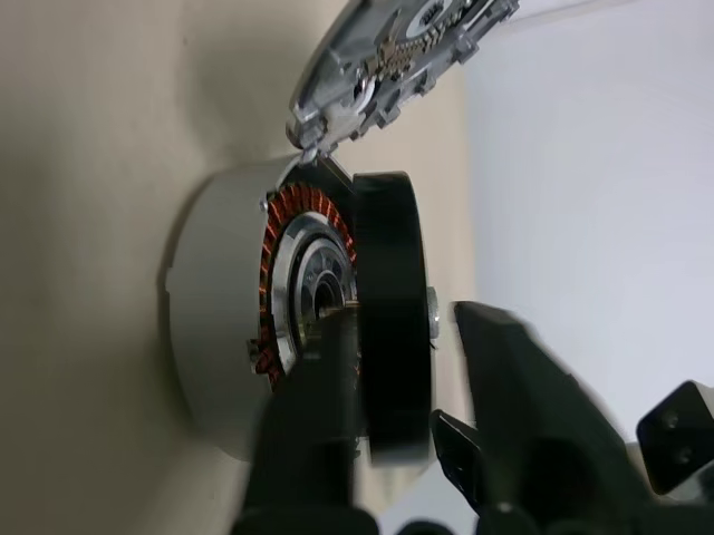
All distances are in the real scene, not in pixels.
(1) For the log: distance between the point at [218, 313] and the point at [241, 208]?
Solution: Between the point at [218, 313] and the point at [241, 208], the distance is 3 centimeters.
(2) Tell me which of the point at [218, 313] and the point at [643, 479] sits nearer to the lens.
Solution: Between the point at [218, 313] and the point at [643, 479], the one that comes first in depth is the point at [643, 479].
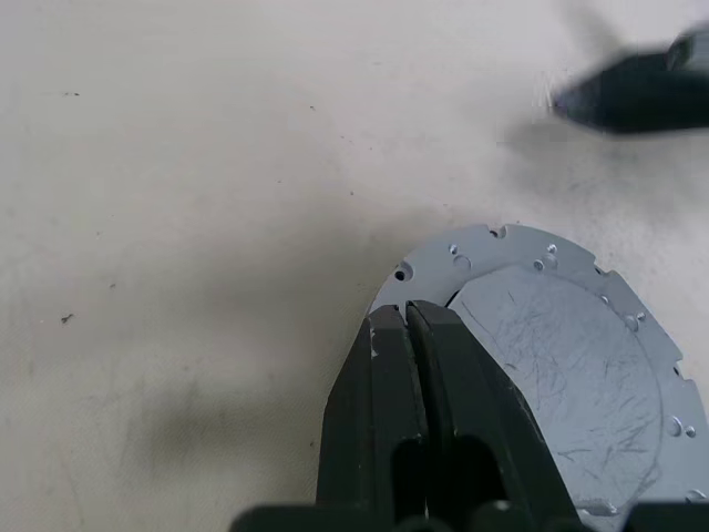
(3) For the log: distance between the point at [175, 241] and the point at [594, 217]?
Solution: Between the point at [175, 241] and the point at [594, 217], the distance is 17 centimeters.
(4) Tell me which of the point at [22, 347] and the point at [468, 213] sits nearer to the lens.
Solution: Between the point at [22, 347] and the point at [468, 213], the one that comes first in depth is the point at [22, 347].
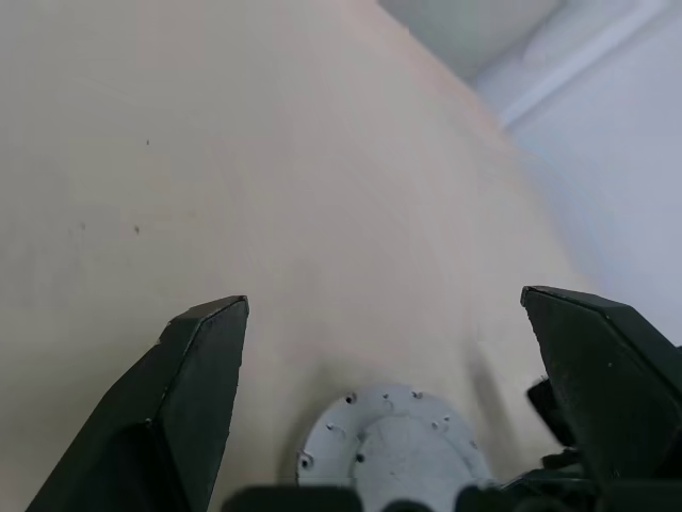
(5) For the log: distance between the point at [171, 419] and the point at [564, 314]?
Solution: Between the point at [171, 419] and the point at [564, 314], the distance is 8 centimeters.
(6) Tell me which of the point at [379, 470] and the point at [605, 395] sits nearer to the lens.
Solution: Between the point at [379, 470] and the point at [605, 395], the one that comes first in depth is the point at [605, 395].
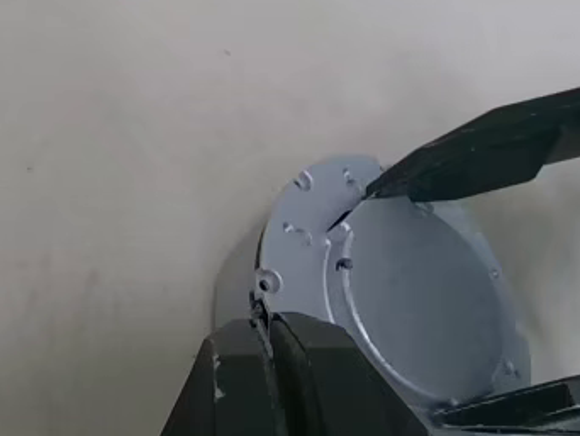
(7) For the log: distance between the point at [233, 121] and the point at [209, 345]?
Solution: Between the point at [233, 121] and the point at [209, 345], the distance is 15 centimeters.
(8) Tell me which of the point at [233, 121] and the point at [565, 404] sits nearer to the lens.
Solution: Between the point at [233, 121] and the point at [565, 404], the one that comes first in depth is the point at [565, 404].
